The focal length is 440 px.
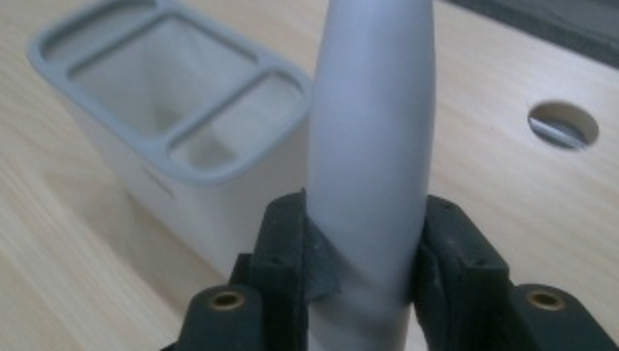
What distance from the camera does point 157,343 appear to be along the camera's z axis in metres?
0.243

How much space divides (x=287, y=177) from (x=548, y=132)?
0.766ft

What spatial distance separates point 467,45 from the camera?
38.2 centimetres

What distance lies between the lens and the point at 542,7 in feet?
4.608

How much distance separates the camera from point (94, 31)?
24.7cm

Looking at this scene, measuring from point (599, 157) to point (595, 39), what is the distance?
1.253 meters

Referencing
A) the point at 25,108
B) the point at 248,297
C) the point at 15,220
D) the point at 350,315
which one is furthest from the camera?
the point at 25,108

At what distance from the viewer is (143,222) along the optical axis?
292 mm

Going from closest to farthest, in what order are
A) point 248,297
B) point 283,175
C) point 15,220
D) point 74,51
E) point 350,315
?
point 248,297, point 350,315, point 283,175, point 74,51, point 15,220

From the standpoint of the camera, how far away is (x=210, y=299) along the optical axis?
68 millimetres

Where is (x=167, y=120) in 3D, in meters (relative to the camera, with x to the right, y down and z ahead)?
(-0.099, -0.038, 0.313)

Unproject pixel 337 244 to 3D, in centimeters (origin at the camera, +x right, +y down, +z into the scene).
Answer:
(0.6, 1.4, 8.6)

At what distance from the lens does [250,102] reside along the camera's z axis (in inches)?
7.89

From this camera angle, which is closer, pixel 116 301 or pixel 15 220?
pixel 116 301

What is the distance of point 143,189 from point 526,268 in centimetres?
22.7

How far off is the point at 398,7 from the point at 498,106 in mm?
293

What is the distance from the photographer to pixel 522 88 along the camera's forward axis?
1.140ft

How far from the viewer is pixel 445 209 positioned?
0.307 ft

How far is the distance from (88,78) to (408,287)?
7.85 inches

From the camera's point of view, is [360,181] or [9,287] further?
[9,287]

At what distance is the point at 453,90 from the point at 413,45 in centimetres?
29.4

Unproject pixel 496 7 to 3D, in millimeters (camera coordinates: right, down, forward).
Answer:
(596, -537, 1419)

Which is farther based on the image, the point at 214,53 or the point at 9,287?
the point at 9,287
